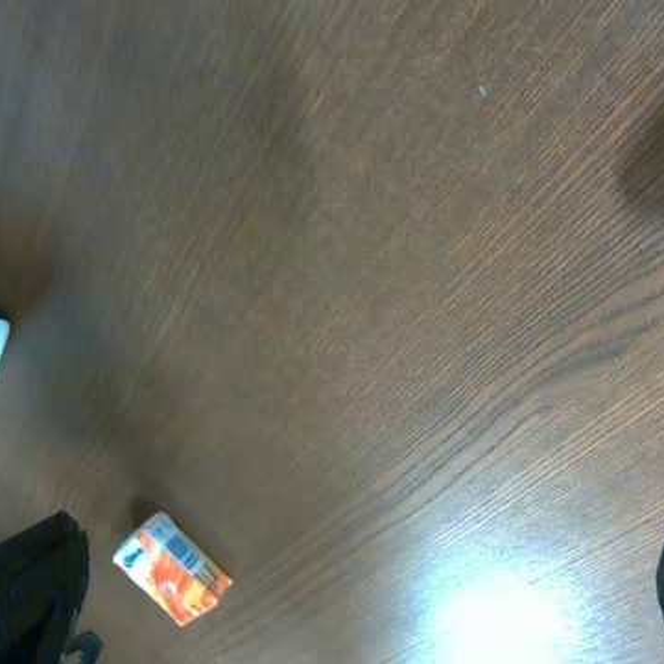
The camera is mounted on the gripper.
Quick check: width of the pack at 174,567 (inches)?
Roughly 1.9 in.
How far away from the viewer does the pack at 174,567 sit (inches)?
Roughly 16.6 in.
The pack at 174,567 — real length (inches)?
Roughly 3.1 in.
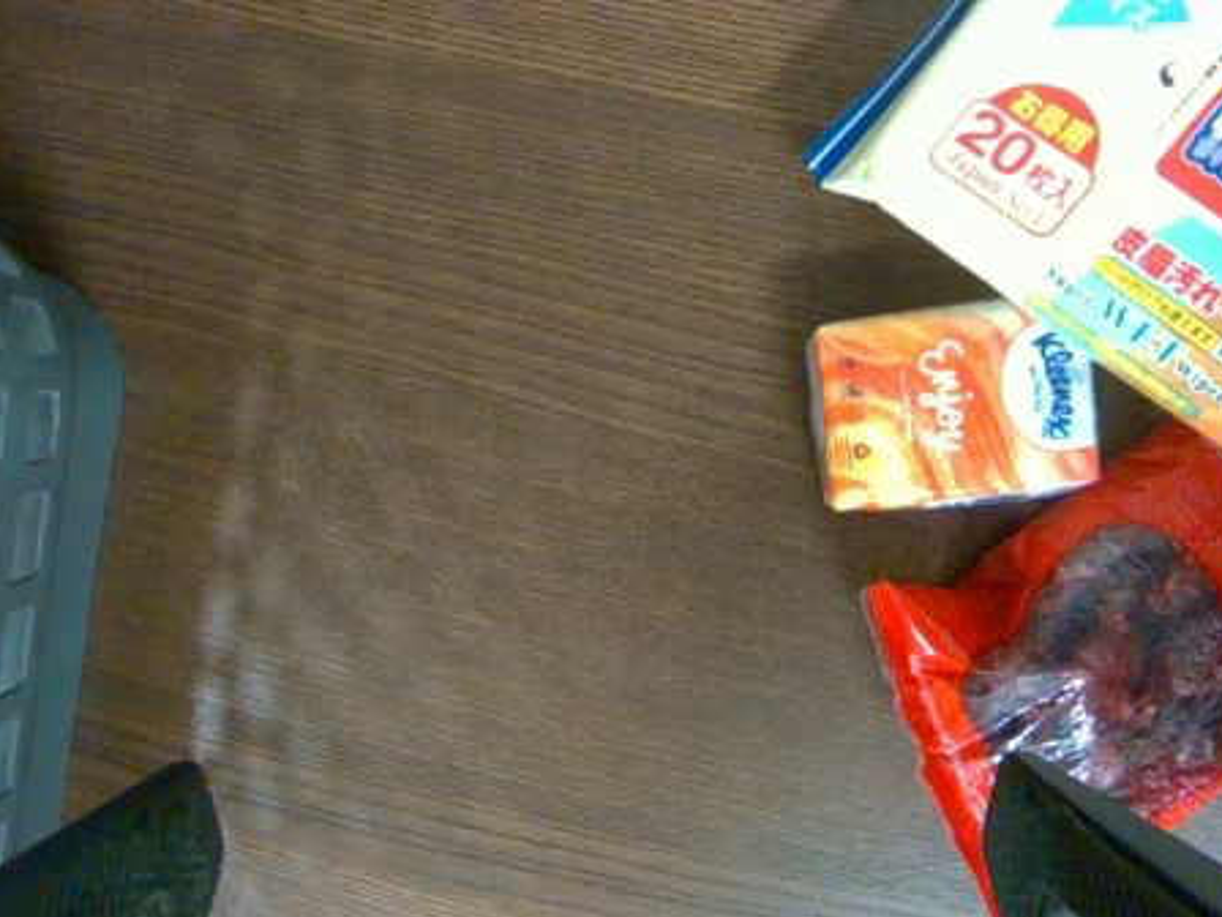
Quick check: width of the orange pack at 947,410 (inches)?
Roughly 3.0 in.
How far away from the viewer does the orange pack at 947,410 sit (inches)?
Roughly 9.7 in.
